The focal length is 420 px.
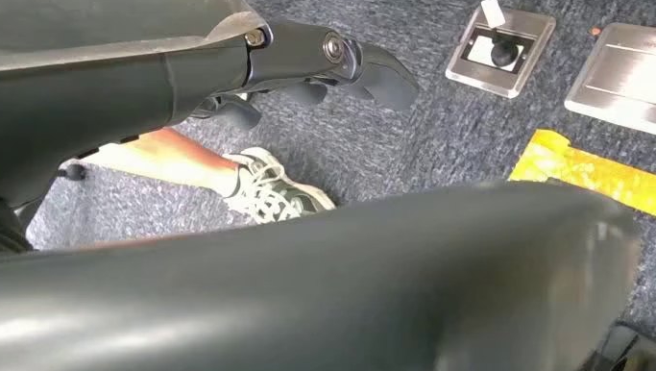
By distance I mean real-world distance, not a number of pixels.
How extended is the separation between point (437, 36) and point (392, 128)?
0.145 metres

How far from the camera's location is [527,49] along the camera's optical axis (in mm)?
540

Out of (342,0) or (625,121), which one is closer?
(625,121)

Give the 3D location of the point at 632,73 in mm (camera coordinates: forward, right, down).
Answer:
(480, 339, -125)

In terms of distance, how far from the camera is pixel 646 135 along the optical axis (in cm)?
46.6

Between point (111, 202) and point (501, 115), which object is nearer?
point (501, 115)

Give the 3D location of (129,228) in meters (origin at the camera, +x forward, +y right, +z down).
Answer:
(0.909, -0.451, 0.097)

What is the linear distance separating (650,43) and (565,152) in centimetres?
14.2

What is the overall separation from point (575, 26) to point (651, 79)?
0.105 meters

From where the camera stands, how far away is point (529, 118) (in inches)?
20.81

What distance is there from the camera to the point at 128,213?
92.0 centimetres

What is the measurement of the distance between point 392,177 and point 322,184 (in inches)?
4.66

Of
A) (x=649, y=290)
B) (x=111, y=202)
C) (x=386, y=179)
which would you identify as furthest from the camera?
(x=111, y=202)

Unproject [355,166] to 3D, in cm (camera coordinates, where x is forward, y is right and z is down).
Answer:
(64.2, 4.2, -2.8)

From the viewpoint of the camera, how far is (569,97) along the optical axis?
509 millimetres

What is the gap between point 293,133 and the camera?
0.713 meters

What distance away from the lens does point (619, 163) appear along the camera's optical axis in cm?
47.3

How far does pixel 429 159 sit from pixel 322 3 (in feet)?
1.142

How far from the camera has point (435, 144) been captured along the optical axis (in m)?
0.585

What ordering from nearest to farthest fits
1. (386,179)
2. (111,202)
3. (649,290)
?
(649,290), (386,179), (111,202)

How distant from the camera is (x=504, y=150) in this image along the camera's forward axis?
21.18 inches

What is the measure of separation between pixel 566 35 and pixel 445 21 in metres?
0.158

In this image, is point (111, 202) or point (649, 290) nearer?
point (649, 290)
